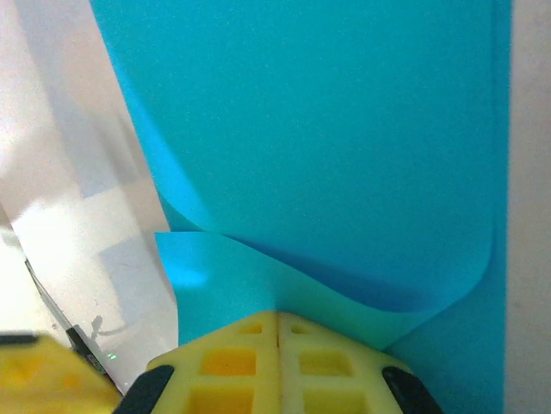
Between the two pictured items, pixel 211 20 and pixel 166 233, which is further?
pixel 166 233

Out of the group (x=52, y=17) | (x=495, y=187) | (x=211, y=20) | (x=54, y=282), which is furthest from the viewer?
(x=54, y=282)

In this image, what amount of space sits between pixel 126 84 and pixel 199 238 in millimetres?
52

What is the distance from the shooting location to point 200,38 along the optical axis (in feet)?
0.244

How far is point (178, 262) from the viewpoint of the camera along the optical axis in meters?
0.119

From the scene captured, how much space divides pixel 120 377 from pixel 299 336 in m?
0.358

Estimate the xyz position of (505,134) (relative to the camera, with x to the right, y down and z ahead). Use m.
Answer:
(0.030, -0.009, 0.043)

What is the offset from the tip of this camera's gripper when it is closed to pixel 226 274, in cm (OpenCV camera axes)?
(-1.6, -1.3, 0.9)

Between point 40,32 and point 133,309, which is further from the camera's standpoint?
point 133,309

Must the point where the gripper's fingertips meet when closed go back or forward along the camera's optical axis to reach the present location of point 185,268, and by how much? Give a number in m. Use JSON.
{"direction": "forward", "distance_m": 0.023}

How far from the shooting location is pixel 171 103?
9.0 centimetres

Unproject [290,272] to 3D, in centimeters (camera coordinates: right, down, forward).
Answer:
(0.4, 1.6, 8.3)

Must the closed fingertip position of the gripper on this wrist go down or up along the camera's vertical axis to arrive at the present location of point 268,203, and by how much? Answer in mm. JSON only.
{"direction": "up", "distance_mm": 35}

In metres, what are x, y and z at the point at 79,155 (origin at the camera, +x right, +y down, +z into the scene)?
(-0.095, -0.025, 0.165)

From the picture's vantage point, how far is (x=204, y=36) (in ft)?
0.241

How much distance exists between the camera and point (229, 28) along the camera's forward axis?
0.068 meters

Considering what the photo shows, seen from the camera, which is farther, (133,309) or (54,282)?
(54,282)

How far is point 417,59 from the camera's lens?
0.048 m

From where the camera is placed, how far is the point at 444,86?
4.6cm

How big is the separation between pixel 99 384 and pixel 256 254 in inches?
2.13

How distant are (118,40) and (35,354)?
93 millimetres

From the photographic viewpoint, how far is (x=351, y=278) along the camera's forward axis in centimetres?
7.1

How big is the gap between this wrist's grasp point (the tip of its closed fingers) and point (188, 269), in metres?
0.040

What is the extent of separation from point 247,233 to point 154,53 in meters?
0.052

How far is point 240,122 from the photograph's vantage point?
77mm

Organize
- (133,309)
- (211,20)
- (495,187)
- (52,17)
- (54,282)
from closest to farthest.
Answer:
(495,187) → (211,20) → (52,17) → (133,309) → (54,282)

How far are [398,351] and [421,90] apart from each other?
4.9cm
